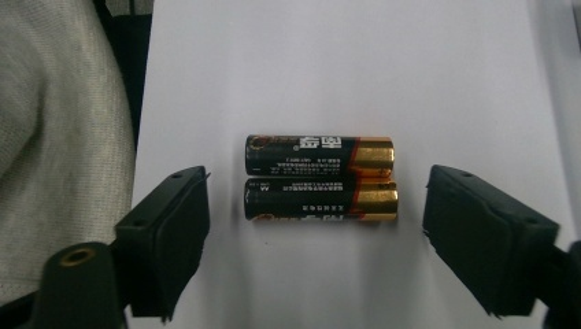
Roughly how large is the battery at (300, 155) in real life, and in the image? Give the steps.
Physical span ≈ 4.8 cm
Edges: (245, 155), (393, 157)
Span in pixels = √((393 − 245)² + (157 − 155)²) = 148 px
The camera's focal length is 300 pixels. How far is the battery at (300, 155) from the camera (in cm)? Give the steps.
Distance = focal length × physical span / span in pixels = 300 × 4.8 / 148 = 9.7 cm
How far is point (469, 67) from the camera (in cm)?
11.6
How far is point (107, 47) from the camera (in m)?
0.174
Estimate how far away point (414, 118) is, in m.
0.112
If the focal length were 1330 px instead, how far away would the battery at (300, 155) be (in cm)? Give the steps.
Distance = focal length × physical span / span in pixels = 1330 × 4.8 / 148 = 43.1 cm
